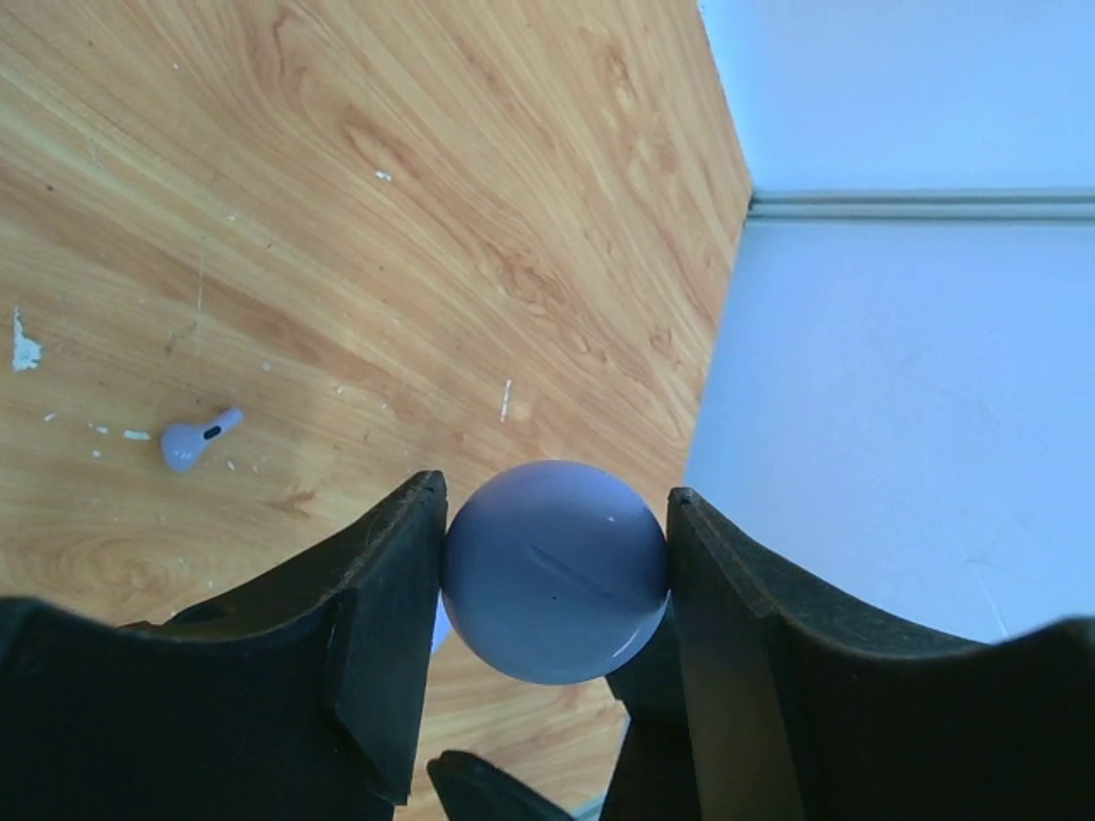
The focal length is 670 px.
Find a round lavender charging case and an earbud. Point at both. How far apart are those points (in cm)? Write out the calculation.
Round lavender charging case: pixel (555, 573), depth ≈ 13.2 cm
Earbud: pixel (195, 442), depth ≈ 22.8 cm
Difference across the image ≈ 12.6 cm
Depth difference = 22.8 − 13.2 = 9.6 cm
Straight-line distance = √(difference across the image² + depth difference²) = √(12.6² + 9.6²) = 15.8 cm
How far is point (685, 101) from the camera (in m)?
0.596
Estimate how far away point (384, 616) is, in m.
0.100
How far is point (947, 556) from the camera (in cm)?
69.6
